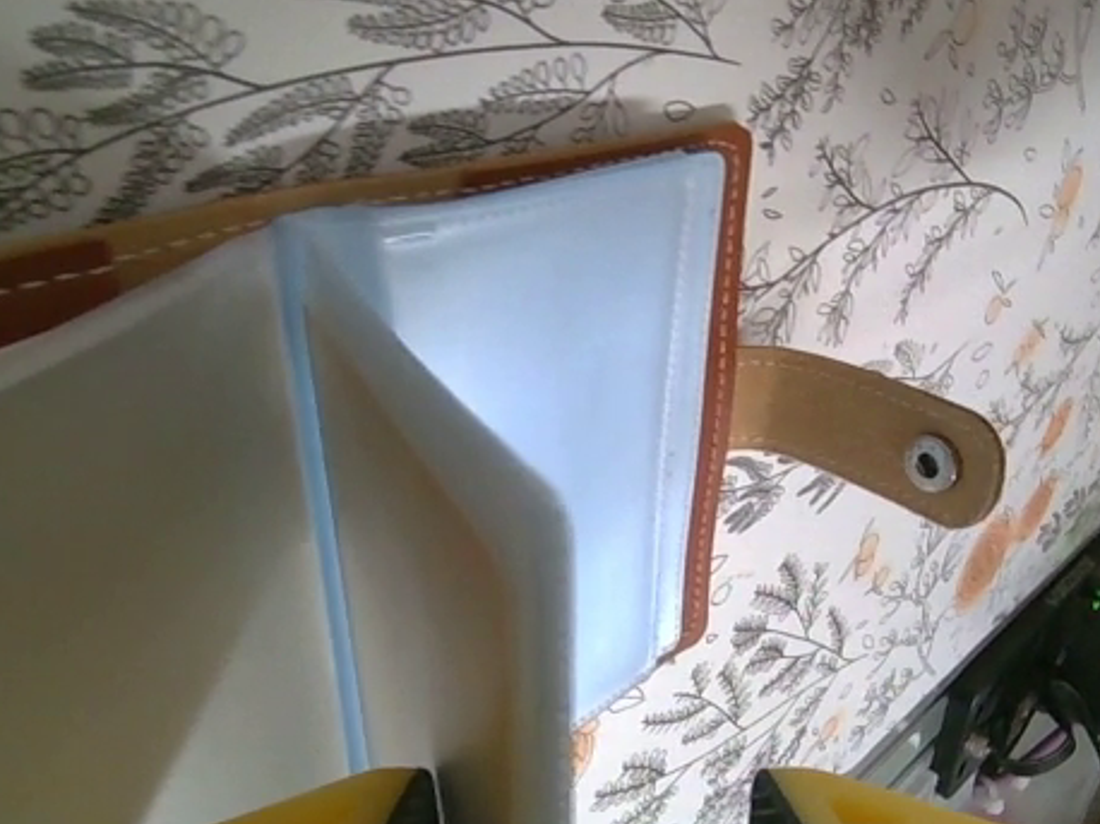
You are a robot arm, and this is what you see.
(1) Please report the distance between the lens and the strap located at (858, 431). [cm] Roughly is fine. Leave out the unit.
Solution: 16
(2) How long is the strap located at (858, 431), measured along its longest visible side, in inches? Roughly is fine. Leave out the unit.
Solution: 2
